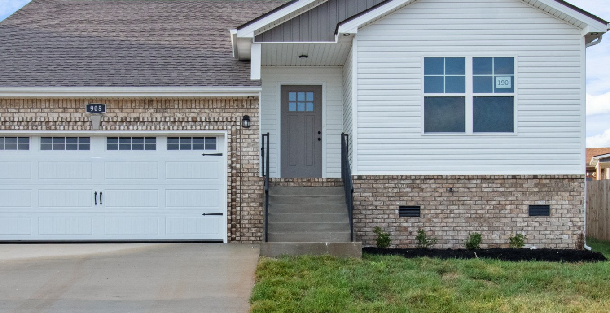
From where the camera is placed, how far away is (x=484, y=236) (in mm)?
11526

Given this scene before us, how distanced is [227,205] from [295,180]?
1380mm

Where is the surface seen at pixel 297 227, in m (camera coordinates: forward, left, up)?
(10.87, 0.13, -1.20)

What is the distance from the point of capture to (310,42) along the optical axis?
11.7m

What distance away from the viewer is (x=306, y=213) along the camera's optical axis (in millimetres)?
11276

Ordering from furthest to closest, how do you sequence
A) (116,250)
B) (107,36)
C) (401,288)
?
(107,36) > (116,250) > (401,288)

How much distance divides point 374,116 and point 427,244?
244 cm

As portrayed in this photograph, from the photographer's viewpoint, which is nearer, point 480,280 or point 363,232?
point 480,280

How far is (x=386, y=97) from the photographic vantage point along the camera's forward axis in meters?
11.4

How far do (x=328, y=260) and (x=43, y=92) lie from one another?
20.2 feet

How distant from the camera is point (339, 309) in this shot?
265 inches

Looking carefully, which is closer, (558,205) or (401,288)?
(401,288)

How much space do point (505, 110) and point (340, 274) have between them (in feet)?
16.5

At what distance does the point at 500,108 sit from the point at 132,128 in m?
6.71

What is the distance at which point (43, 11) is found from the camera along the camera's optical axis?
51.2 ft

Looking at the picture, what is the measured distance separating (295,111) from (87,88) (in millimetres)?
4236

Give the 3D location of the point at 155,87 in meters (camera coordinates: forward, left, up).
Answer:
(11.50, 2.73, 1.27)

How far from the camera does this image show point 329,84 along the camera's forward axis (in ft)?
43.7

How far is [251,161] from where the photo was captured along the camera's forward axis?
465 inches

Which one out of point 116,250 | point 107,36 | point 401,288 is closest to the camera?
point 401,288

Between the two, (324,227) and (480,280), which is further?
(324,227)

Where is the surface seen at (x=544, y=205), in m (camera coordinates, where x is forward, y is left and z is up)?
(11.57, -4.24, -0.87)

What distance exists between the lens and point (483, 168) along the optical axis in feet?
37.8
